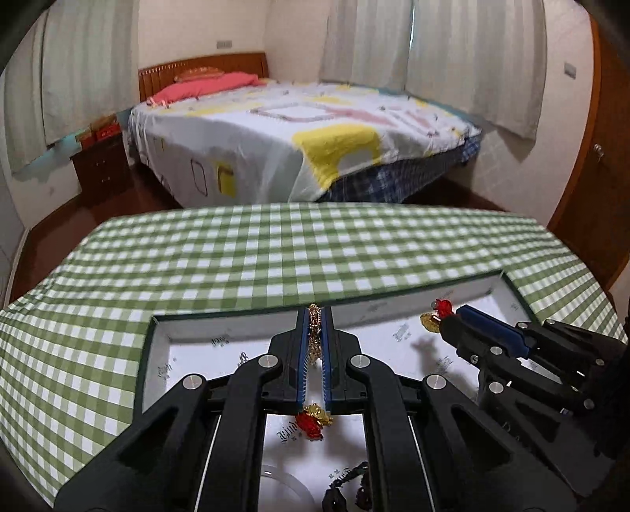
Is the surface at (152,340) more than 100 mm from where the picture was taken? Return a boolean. true
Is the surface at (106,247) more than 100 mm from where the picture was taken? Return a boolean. true
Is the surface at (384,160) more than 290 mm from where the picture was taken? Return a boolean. true
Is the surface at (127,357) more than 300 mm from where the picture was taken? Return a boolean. false
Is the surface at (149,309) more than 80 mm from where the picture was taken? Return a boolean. true
